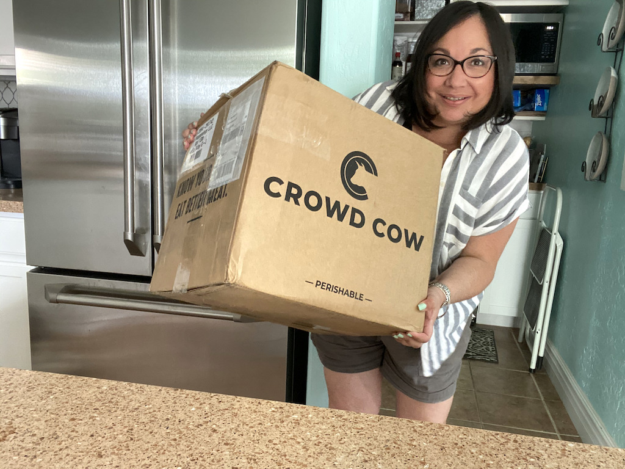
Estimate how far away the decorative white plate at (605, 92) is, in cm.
193.9
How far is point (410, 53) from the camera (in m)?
3.123
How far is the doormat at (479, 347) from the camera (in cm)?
283.3
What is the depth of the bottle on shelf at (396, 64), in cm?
313.5
